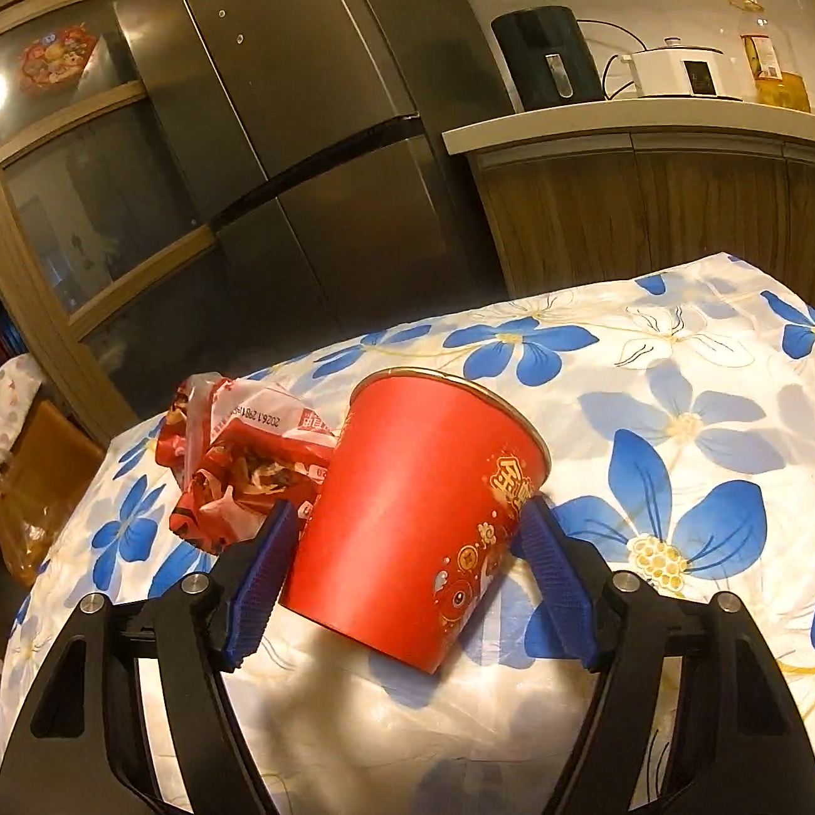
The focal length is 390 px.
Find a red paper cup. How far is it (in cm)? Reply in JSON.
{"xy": [412, 521], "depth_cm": 9.7}
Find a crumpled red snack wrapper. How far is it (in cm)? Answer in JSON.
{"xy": [242, 464], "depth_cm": 14.1}
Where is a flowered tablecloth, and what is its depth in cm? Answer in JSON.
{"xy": [694, 389], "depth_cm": 16.2}
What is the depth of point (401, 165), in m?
0.573
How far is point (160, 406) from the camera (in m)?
0.955
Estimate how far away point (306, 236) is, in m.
0.784
